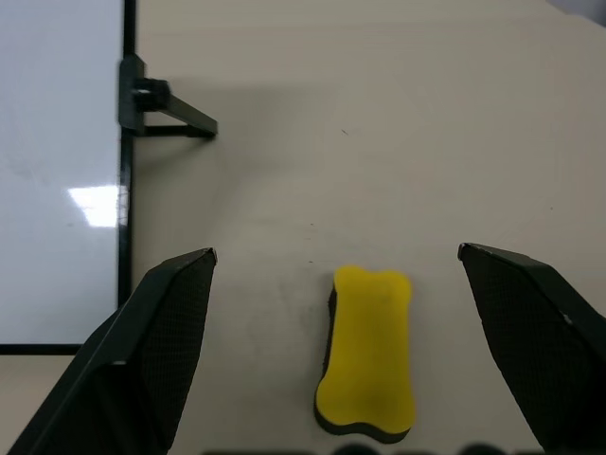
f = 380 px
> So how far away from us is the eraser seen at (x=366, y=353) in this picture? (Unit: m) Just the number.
0.160
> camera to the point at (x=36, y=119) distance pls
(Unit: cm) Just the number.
17.0
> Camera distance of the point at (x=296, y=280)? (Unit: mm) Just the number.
202
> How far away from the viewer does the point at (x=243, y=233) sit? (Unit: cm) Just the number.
21.2
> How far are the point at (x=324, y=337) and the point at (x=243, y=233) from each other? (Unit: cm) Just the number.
7.3
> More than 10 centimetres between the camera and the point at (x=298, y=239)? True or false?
True.
